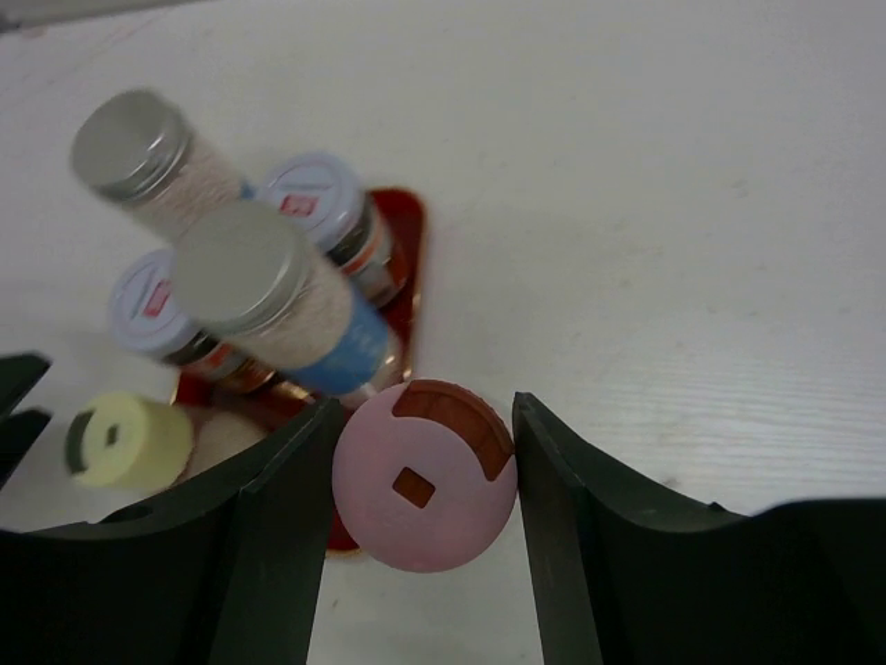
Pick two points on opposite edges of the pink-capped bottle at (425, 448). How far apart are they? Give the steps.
True size ≈ 4.6 cm
Edges: (425, 380), (425, 571)
Size in the image = 571 - 380 = 191 px
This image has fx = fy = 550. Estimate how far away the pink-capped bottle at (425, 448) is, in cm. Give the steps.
Depth = focal length * true size / size in the image = 550 * 4.6 / 191 = 13.2 cm
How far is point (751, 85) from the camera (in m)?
0.361
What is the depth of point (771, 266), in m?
0.317
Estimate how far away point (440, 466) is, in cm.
13.1
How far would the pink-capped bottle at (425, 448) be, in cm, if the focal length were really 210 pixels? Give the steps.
Depth = focal length * true size / size in the image = 210 * 4.6 / 191 = 5.1 cm
